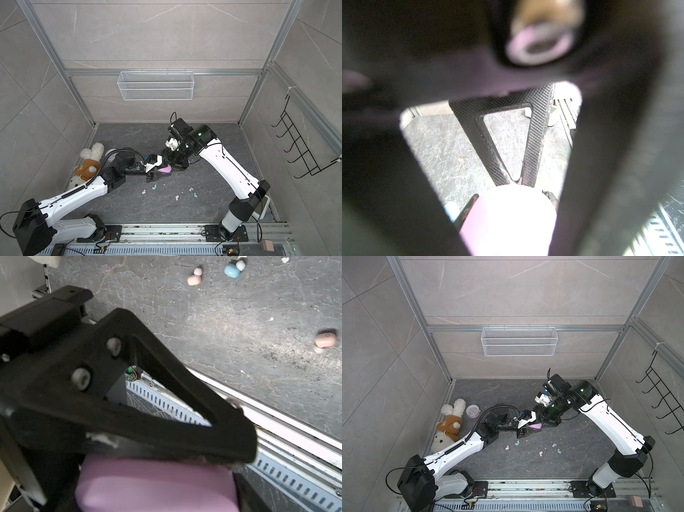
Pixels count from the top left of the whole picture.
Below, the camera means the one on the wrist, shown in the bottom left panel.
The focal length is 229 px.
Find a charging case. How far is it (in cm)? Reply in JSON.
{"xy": [158, 501], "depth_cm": 7.5}
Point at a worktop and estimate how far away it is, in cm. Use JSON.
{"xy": [232, 318], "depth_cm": 34.8}
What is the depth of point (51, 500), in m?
0.074
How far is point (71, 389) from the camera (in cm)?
8.1
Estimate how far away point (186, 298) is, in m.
0.382
